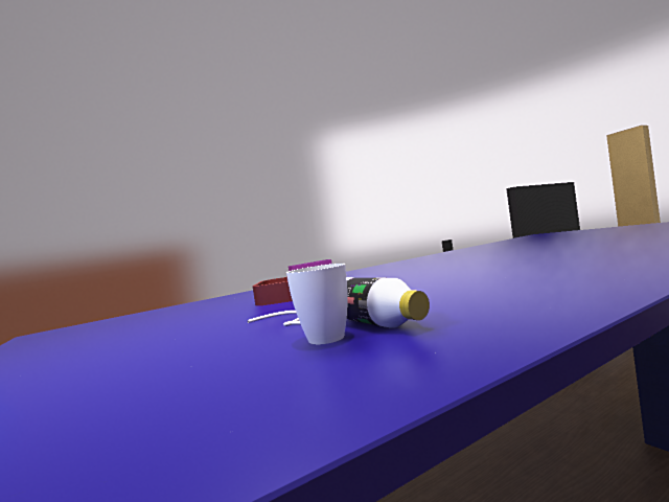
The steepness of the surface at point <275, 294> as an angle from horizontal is 90 degrees.
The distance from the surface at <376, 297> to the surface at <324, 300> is 2.3 inches.
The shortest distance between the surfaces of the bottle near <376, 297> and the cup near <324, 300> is 0.5 inches.
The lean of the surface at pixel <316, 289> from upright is 4 degrees.
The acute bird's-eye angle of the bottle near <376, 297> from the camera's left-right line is 58 degrees.
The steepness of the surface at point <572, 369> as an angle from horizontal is 90 degrees.
